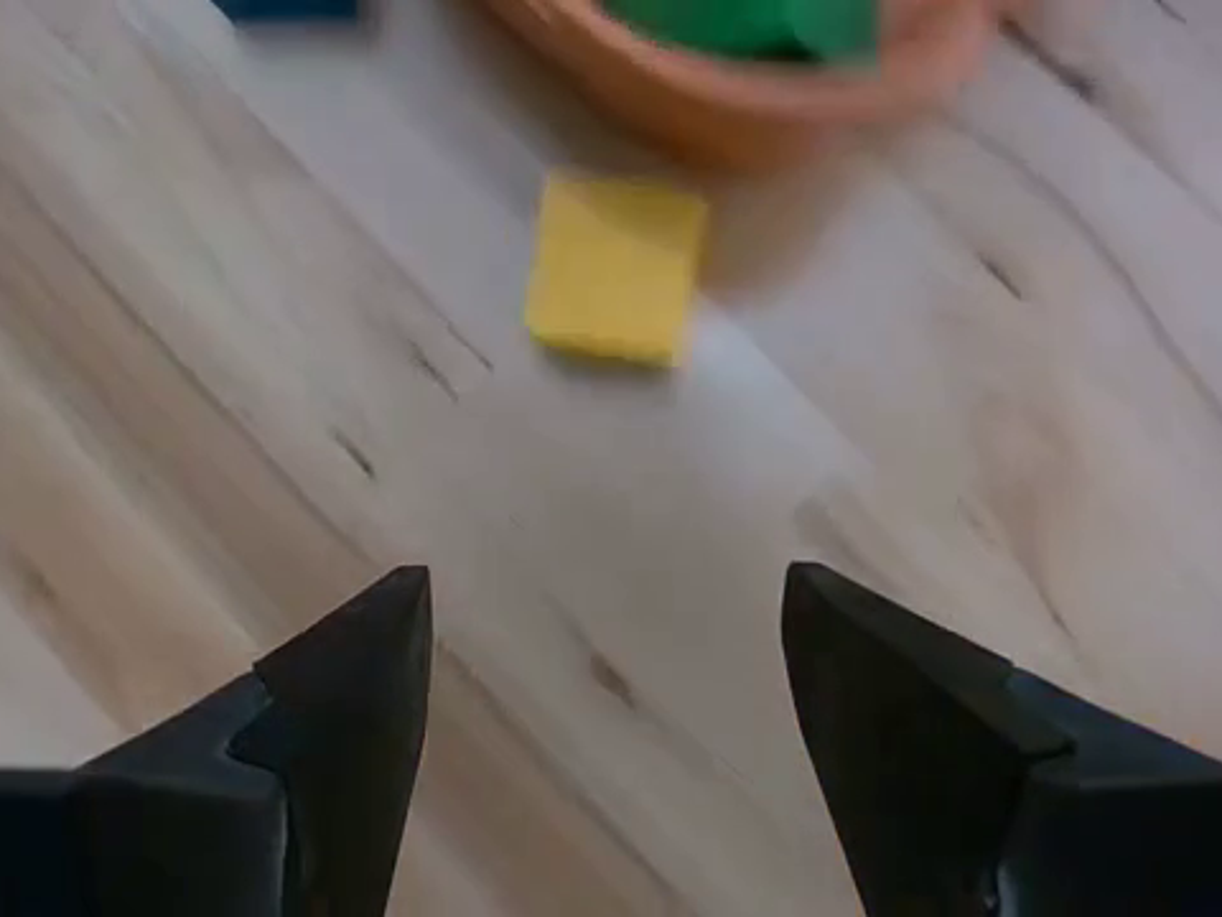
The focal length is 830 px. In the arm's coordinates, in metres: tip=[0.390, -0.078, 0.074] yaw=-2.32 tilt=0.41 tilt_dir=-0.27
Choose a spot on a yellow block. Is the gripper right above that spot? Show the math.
Yellow block: at (619, 227)
Going straight down, the gripper lands at: (634, 549)
Error right in the image ≈ -0.001 m
Error up in the image ≈ 0.066 m
Image right, in the arm's axes = (cos(yaw), sin(yaw)) = (cos(-2.32), sin(-2.32)) = (-0.681, -0.732)
Image up, in the arm's axes = (-sin(yaw), cos(yaw)) = (0.732, -0.681)
Move = error right · image right + error up · image up = -0.001 · (-0.681, -0.732) + 0.066 · (0.732, -0.681) = (0.049, -0.044) m
Target = tip + move = (0.390, -0.078) + (0.049, -0.044) = (0.439, -0.122) m
Length of the move = √(0.049² + (-0.044)²) = 0.066 m
Lined up (within 0.02 m)? 0.066 ≥ 0.02, so no
